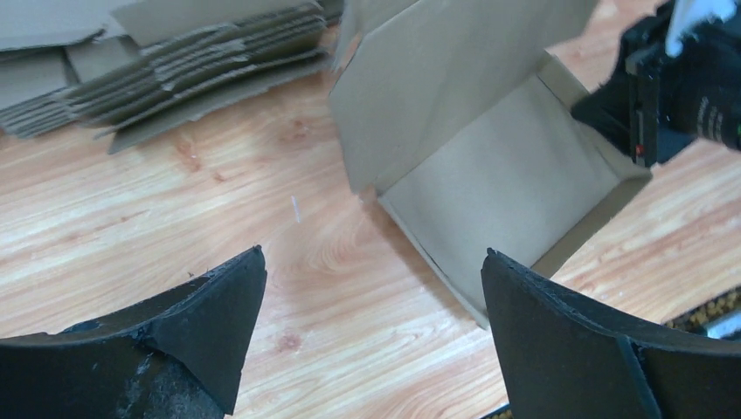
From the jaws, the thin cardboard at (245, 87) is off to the left as seen in the photo.
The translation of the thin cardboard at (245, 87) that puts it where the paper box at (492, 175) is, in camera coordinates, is 195 millimeters right, 57 millimeters down and 61 millimeters forward.
